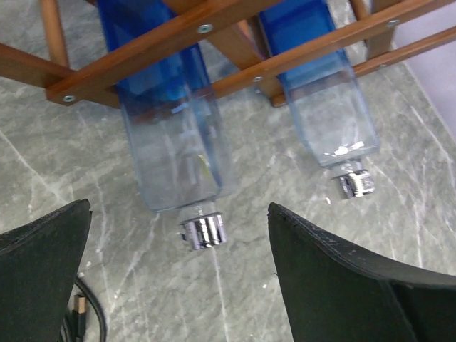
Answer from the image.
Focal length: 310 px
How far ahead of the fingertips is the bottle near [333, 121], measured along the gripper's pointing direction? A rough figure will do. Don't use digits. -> Thirteen centimetres.
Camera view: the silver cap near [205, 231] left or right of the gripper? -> Right.
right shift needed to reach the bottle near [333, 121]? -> Yes.
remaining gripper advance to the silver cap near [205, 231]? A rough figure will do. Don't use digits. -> Three centimetres.
